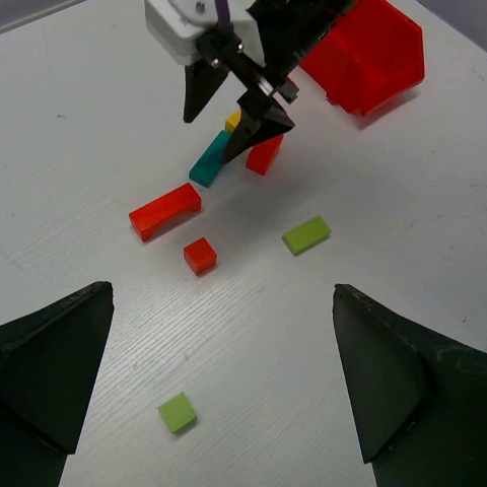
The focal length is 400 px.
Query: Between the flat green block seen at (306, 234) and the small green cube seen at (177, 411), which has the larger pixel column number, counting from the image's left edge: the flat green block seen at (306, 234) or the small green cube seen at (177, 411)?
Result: the flat green block
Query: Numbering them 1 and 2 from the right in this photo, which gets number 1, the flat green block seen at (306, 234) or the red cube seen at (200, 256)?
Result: the flat green block
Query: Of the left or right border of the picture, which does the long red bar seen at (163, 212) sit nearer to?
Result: left
